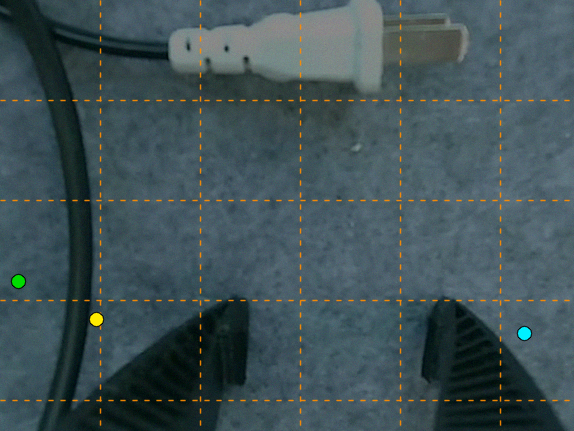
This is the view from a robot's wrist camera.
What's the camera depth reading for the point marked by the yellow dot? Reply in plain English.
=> From where the picture was taken, the point marked by the yellow dot is about 5.1 inches away.
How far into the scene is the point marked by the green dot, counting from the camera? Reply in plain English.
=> The camera's distance to the point marked by the green dot comes out to 4.9 inches.
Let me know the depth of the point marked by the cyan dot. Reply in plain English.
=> The point marked by the cyan dot lies at roughly 5.3 inches from the camera.
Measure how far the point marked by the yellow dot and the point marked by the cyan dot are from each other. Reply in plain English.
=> The distance of the point marked by the yellow dot from the point marked by the cyan dot is about 4.1 inches.
